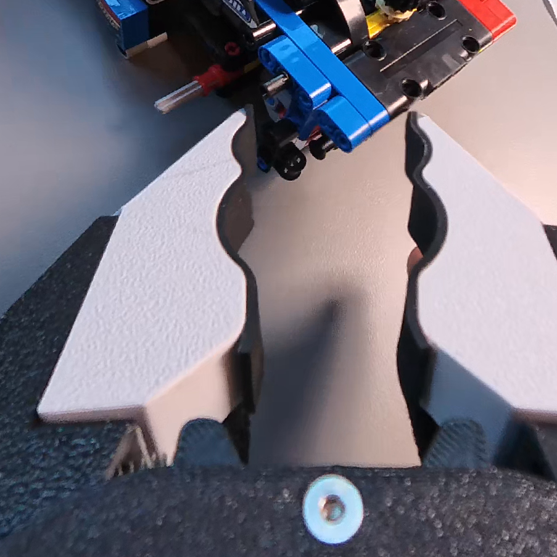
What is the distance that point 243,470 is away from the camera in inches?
2.35

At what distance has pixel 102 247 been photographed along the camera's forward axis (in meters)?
0.092

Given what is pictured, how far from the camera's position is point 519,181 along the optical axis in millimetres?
191

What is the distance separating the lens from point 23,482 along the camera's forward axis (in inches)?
2.59

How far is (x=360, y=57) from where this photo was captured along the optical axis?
0.431ft

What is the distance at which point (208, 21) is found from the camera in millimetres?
149

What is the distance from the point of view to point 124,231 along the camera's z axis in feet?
0.309

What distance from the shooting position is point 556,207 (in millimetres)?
192

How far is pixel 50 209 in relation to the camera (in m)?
0.154
